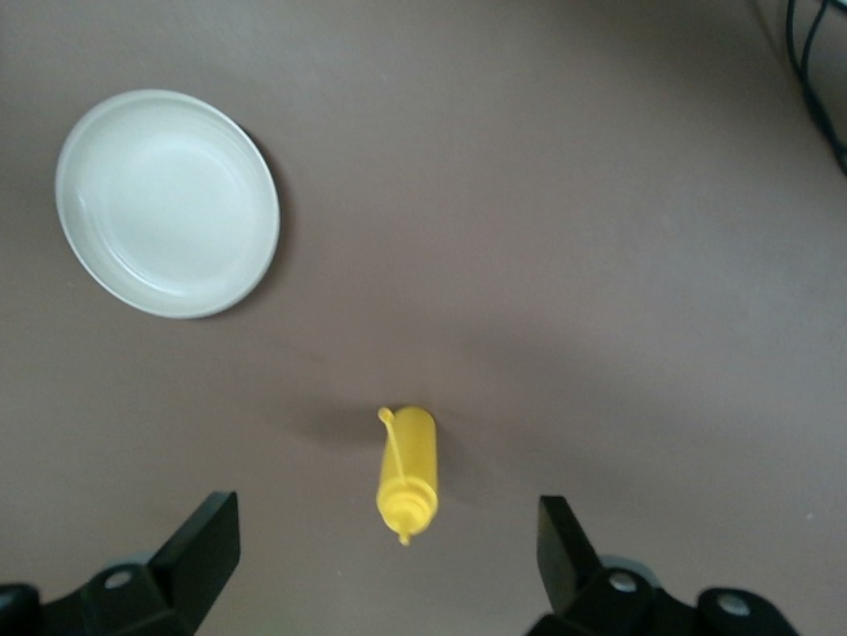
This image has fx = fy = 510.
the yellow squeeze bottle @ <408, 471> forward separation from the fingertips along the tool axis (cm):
24.0
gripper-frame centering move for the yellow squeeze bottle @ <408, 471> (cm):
0.2 left and 9.0 down
